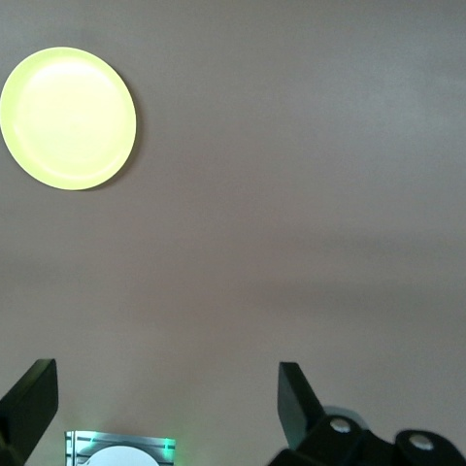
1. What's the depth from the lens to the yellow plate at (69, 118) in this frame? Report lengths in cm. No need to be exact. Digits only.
51
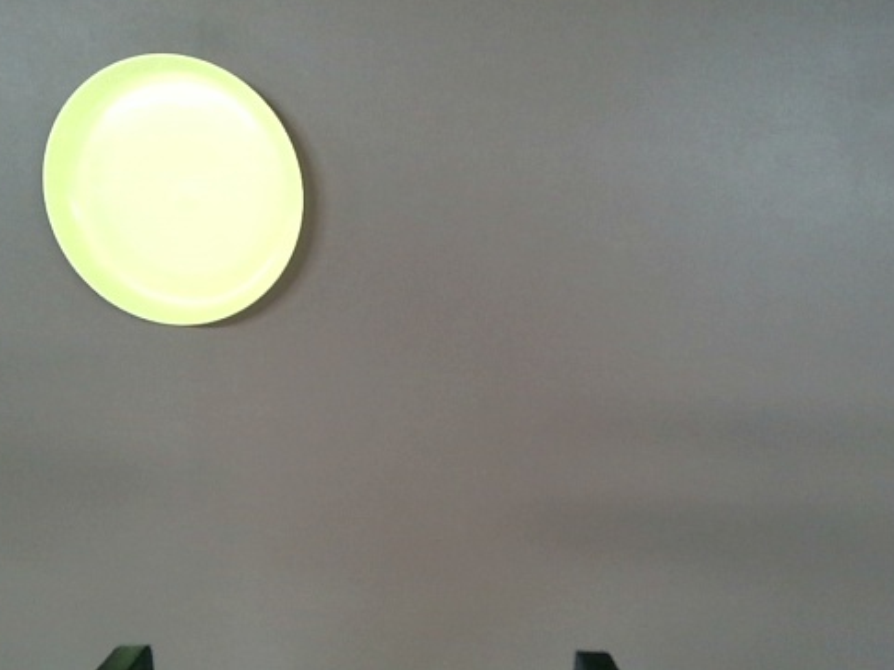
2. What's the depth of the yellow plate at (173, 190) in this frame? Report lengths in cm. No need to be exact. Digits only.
51
